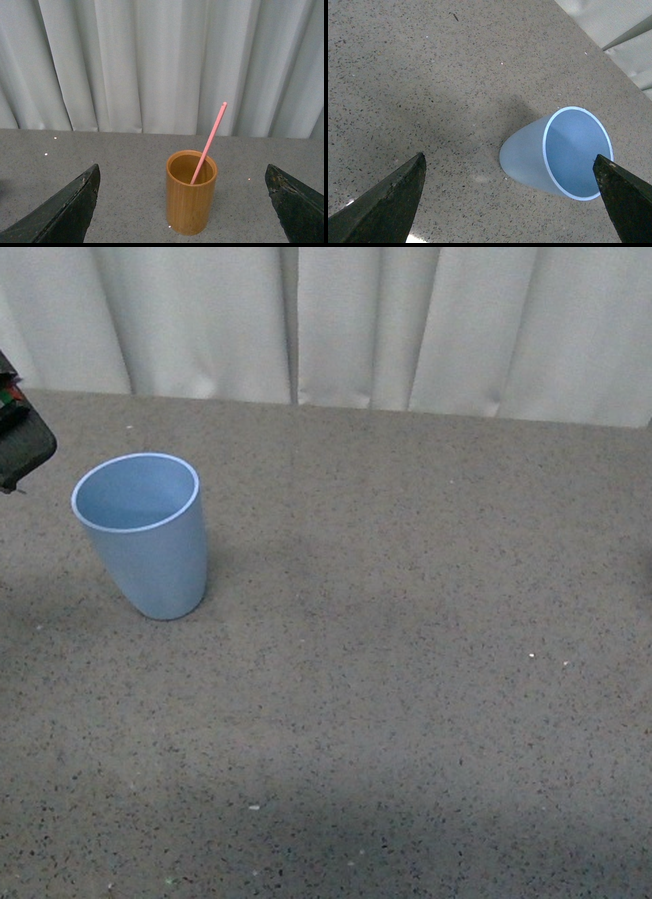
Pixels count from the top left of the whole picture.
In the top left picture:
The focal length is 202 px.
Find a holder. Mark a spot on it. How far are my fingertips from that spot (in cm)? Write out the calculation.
Where the fingertips would meet: pixel (178, 169), depth ≈ 10.0 cm
Holder: pixel (192, 203), depth ≈ 31.1 cm
Ahead = object depth - fingertip depth = 31.1 - 10.0 = 21.1 cm
Right of the fingertips ≈ 3.8 cm
Down from the fingertips ≈ 10.0 cm
Straight-line distance = √(ahead² + right² + down²) = √(21.1² + 3.8² + 10.0²) = 23.7 cm
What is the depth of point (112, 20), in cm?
45.5
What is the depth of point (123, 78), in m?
0.54
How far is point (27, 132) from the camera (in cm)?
64.0
